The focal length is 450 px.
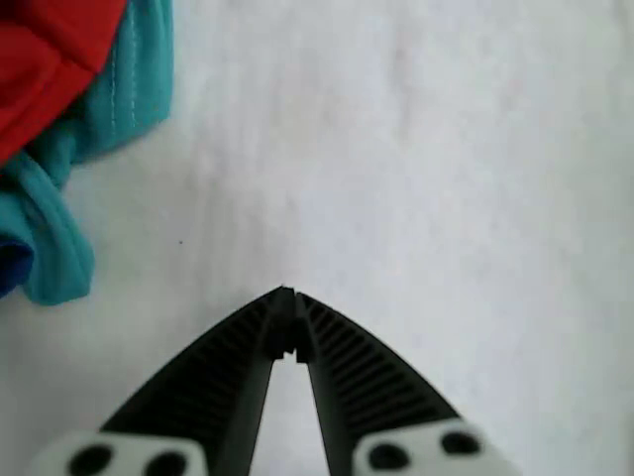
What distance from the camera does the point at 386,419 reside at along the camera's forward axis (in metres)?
0.083

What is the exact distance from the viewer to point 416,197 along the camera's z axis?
0.136 meters

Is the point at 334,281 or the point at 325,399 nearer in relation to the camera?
the point at 325,399

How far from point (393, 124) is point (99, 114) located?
85 mm

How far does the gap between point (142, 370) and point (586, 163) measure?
15.3cm

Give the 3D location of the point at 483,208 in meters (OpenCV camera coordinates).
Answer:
(0.050, -0.009, 0.135)

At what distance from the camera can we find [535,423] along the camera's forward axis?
0.143 m

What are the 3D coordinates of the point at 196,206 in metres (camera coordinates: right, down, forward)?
(-0.038, -0.010, 0.140)

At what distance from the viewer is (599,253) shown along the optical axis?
134 millimetres

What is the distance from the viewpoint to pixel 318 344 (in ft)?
0.342

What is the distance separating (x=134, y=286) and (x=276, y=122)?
0.070 metres

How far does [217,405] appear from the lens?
0.087 meters

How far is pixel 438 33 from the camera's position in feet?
0.421

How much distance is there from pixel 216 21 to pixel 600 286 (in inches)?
5.46

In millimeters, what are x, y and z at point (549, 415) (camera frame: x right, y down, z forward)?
(74, 56, 142)

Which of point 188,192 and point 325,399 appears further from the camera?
point 188,192

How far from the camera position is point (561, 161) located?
0.131 metres

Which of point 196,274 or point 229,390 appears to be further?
point 196,274

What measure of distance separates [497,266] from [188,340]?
10.1 cm

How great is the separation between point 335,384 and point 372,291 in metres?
0.052

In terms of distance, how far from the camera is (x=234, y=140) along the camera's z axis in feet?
0.448
